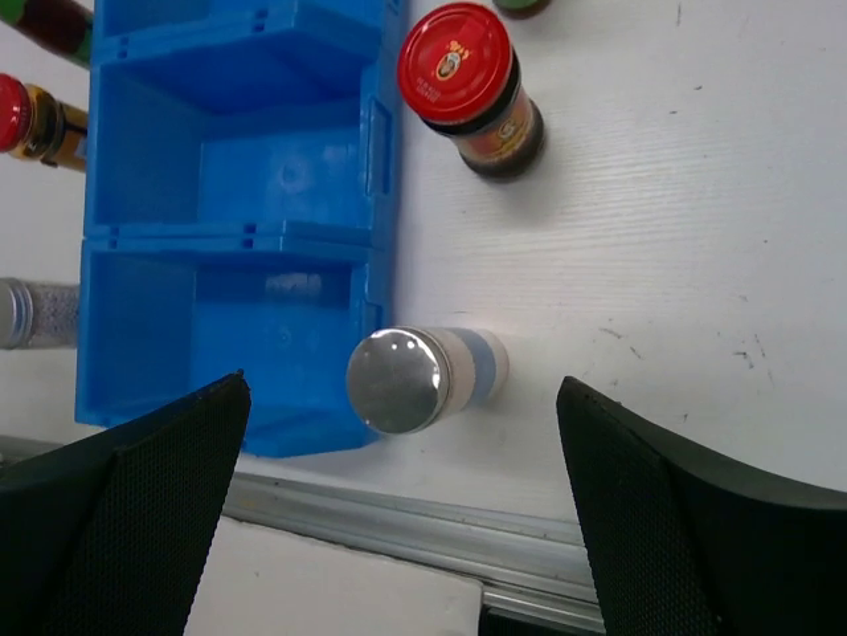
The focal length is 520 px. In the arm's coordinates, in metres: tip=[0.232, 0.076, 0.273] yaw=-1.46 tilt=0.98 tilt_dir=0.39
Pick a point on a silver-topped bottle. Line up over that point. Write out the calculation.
Silver-topped bottle: at (40, 312)
Going straight down, the gripper lands at: (547, 360)
Gap right in the picture: about -0.382 m
Gap up in the picture: about 0.033 m
Picture right, in the arm's axes = (cos(yaw), sin(yaw)) = (cos(-1.46), sin(-1.46)) = (0.111, -0.994)
Picture up, in the arm's axes = (-sin(yaw), cos(yaw)) = (0.994, 0.111)
Move = gap right * picture right + gap up * picture up = -0.382 * (0.111, -0.994) + 0.033 * (0.994, 0.111) = (-0.010, 0.383) m
Target = tip + move = (0.232, 0.076) + (-0.010, 0.383) = (0.222, 0.459) m
Length of the move = sqrt((-0.010)^2 + 0.383^2) = 0.383 m
Lined up already (within 0.02 m)? 0.383 >= 0.02, so no
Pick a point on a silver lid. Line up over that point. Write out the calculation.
Silver lid: at (399, 376)
Going straight down, the gripper lands at: (547, 360)
Gap right in the picture: about -0.054 m
Gap up in the picture: about -0.006 m
Picture right, in the arm's axes = (cos(yaw), sin(yaw)) = (cos(-1.46), sin(-1.46)) = (0.111, -0.994)
Picture up, in the arm's axes = (-sin(yaw), cos(yaw)) = (0.994, 0.111)
Move = gap right * picture right + gap up * picture up = -0.054 * (0.111, -0.994) + (-0.006) * (0.994, 0.111) = (-0.012, 0.053) m
Target = tip + move = (0.232, 0.076) + (-0.012, 0.053) = (0.220, 0.129) m
Length of the move = sqrt((-0.012)^2 + 0.053^2) = 0.054 m
Lined up already (within 0.02 m)? 0.054 >= 0.02, so no
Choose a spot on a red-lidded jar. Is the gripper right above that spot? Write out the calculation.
Red-lidded jar: at (459, 66)
Going straight down, the gripper lands at: (547, 360)
Gap right in the picture: about -0.026 m
Gap up in the picture: about 0.163 m
Picture right, in the arm's axes = (cos(yaw), sin(yaw)) = (cos(-1.46), sin(-1.46)) = (0.111, -0.994)
Picture up, in the arm's axes = (-sin(yaw), cos(yaw)) = (0.994, 0.111)
Move = gap right * picture right + gap up * picture up = -0.026 * (0.111, -0.994) + 0.163 * (0.994, 0.111) = (0.159, 0.044) m
Target = tip + move = (0.232, 0.076) + (0.159, 0.044) = (0.391, 0.120) m
Length of the move = sqrt(0.159^2 + 0.044^2) = 0.165 m
Lined up (within 0.02 m)? 0.165 >= 0.02, so no
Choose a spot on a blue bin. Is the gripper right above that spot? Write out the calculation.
Blue bin: at (178, 312)
Going straight down, the gripper lands at: (547, 360)
Gap right in the picture: about -0.348 m
Gap up in the picture: about 0.040 m
Picture right, in the arm's axes = (cos(yaw), sin(yaw)) = (cos(-1.46), sin(-1.46)) = (0.111, -0.994)
Picture up, in the arm's axes = (-sin(yaw), cos(yaw)) = (0.994, 0.111)
Move = gap right * picture right + gap up * picture up = -0.348 * (0.111, -0.994) + 0.040 * (0.994, 0.111) = (0.001, 0.350) m
Target = tip + move = (0.232, 0.076) + (0.001, 0.350) = (0.233, 0.426) m
Length of the move = sqrt(0.001^2 + 0.350^2) = 0.350 m
Lined up (within 0.02 m)? 0.350 >= 0.02, so no
